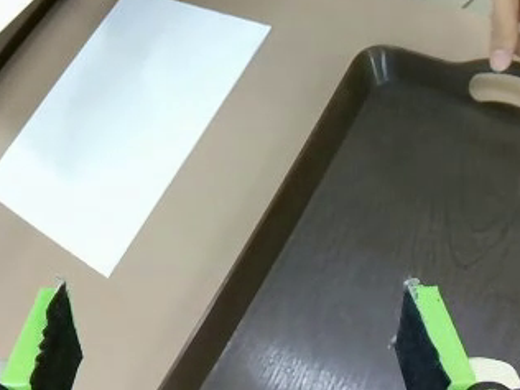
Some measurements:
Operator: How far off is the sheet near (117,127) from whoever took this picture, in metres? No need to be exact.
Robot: 0.60m.
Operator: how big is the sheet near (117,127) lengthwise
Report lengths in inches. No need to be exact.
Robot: 12in.
